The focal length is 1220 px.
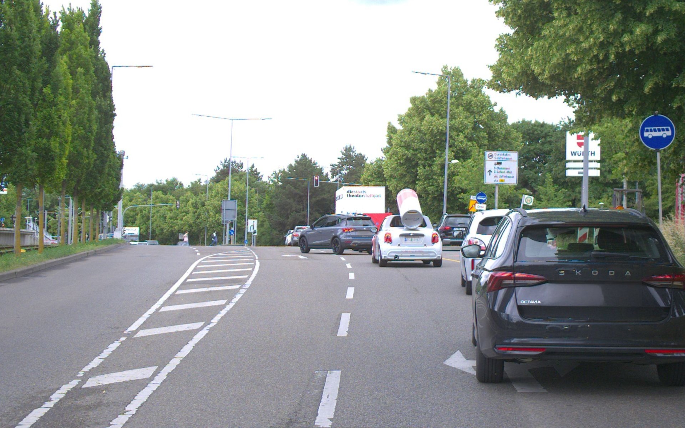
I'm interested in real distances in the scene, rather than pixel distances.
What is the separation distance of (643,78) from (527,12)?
331 cm

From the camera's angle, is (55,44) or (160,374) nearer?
(160,374)

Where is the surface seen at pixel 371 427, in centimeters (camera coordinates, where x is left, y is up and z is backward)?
(-21, -148, -833)

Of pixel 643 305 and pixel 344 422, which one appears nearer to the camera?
pixel 344 422

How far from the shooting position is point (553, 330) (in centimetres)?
897

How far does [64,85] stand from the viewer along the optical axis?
36.0 metres

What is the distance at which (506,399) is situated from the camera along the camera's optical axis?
9495 millimetres

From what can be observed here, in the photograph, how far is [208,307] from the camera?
18173 millimetres

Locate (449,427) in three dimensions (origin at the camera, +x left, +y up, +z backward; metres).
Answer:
(-0.75, -1.48, -8.37)

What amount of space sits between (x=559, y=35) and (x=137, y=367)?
13239mm

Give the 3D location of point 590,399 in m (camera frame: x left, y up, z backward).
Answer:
(-1.98, -1.49, -9.64)

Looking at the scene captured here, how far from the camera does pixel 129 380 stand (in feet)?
34.3

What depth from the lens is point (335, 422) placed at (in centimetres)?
844

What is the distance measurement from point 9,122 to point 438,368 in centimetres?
2172

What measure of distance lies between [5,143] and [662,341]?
2424 cm

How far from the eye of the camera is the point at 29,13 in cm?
3017

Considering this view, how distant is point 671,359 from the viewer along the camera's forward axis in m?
8.86

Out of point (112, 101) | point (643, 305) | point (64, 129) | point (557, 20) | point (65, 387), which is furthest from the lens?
point (112, 101)

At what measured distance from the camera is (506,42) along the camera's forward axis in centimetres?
2563

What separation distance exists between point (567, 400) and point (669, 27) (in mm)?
12942

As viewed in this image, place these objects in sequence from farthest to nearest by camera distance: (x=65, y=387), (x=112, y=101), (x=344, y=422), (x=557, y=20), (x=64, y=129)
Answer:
(x=112, y=101)
(x=64, y=129)
(x=557, y=20)
(x=65, y=387)
(x=344, y=422)

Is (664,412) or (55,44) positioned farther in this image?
(55,44)

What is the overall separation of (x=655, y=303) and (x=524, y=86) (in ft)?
52.0
